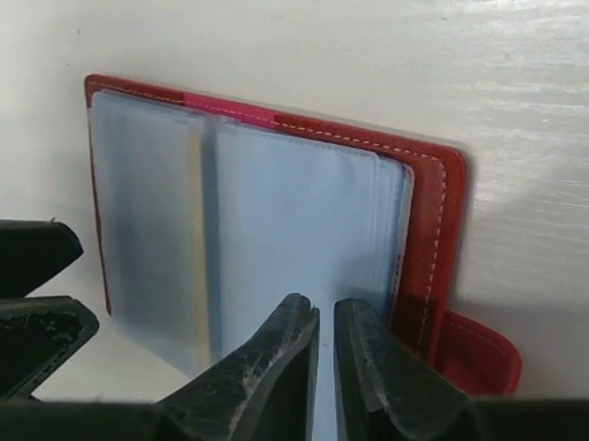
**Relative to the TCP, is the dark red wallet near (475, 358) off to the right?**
yes

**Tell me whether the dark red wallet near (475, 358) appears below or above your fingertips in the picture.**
below

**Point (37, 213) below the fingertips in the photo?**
no

